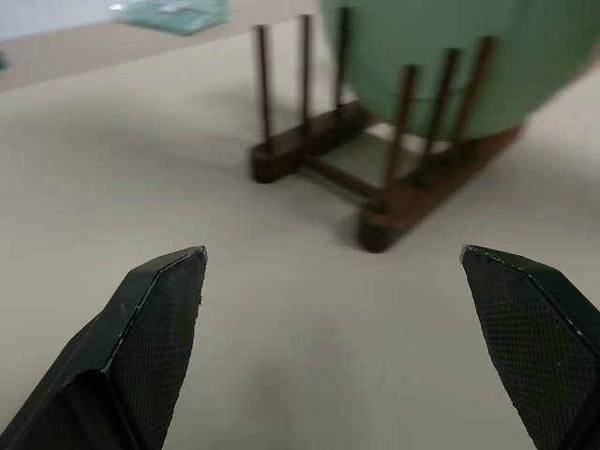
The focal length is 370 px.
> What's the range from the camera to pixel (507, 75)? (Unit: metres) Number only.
0.202
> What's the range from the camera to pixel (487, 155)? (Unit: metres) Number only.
0.268
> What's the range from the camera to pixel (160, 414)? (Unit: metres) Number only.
0.070
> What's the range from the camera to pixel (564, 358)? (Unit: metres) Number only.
0.063
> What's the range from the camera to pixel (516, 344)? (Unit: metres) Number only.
0.077
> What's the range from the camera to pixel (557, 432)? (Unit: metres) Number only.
0.064
